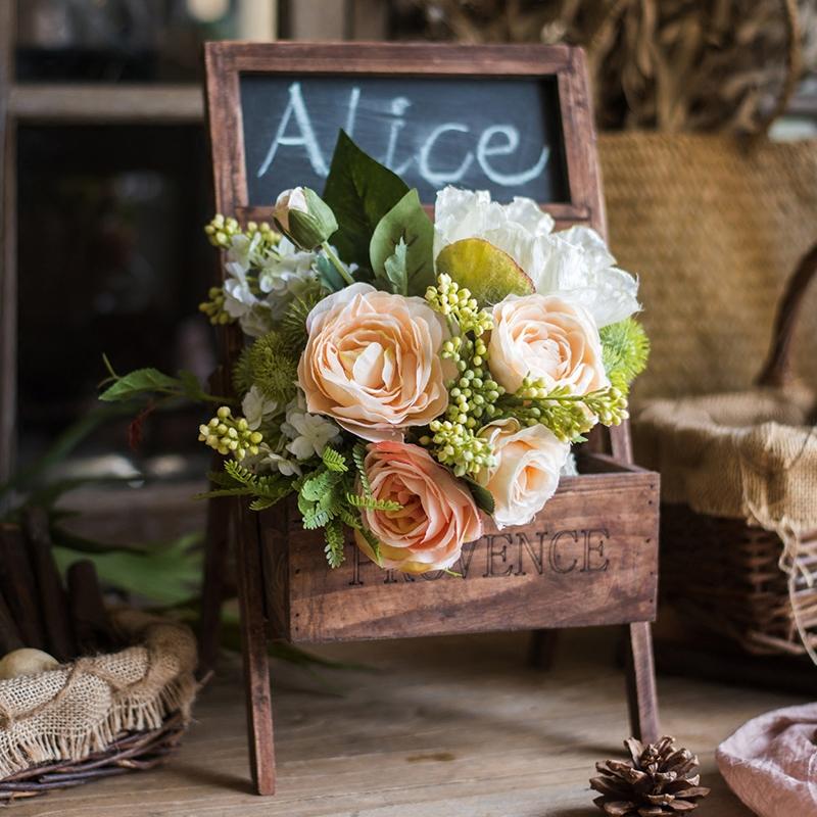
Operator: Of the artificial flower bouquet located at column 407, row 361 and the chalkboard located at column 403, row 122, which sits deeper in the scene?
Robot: The chalkboard, by depth.
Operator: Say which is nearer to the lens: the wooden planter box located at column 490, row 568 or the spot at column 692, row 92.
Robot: The nearer one is the wooden planter box located at column 490, row 568.
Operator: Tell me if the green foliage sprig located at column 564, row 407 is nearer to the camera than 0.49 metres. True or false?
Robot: false
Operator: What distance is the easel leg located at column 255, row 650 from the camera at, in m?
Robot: 0.962 metres.
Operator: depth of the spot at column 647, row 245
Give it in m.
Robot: Somewhere near 1.309 metres.
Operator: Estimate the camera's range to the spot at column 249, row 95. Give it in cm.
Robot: It's roughly 103.8 centimetres from the lens.
